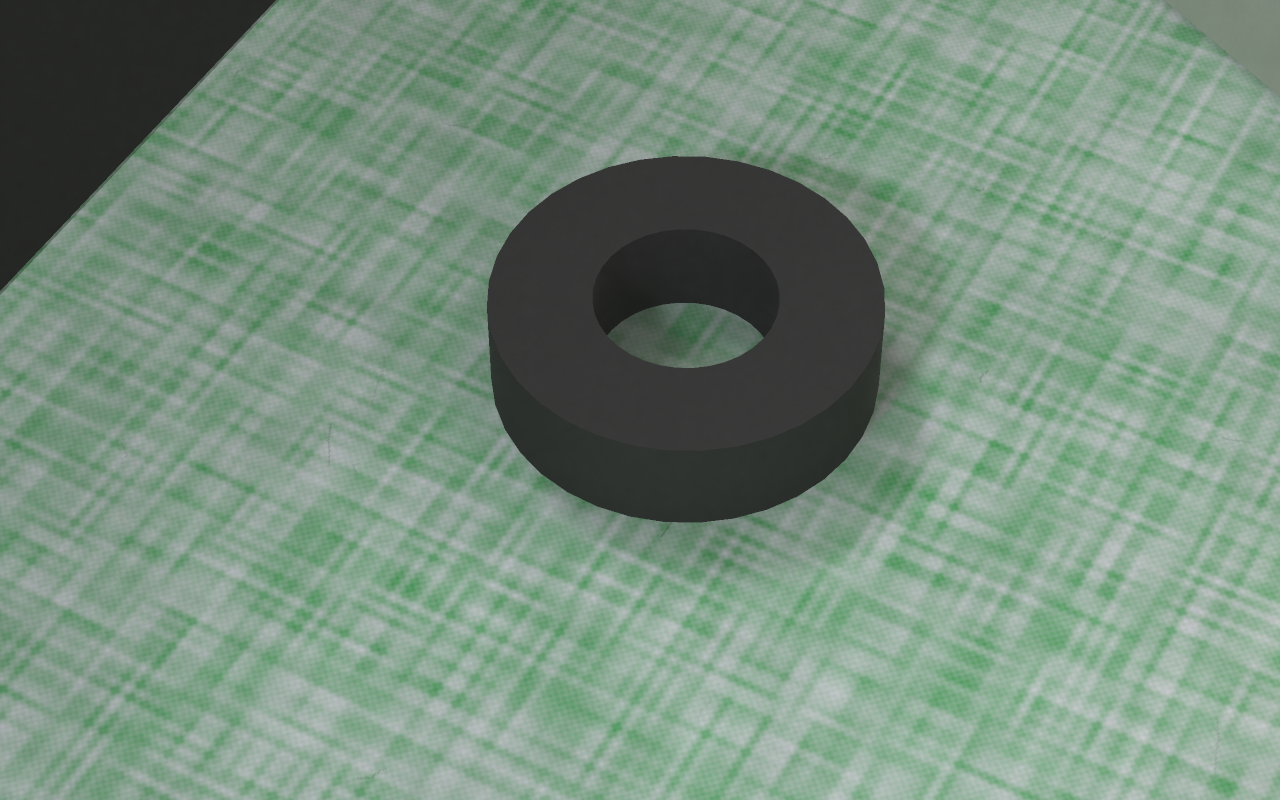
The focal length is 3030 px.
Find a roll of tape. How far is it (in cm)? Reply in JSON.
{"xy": [685, 417], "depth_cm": 49.9}
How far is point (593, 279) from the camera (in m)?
0.519
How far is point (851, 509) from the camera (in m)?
0.511
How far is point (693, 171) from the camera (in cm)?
53.6
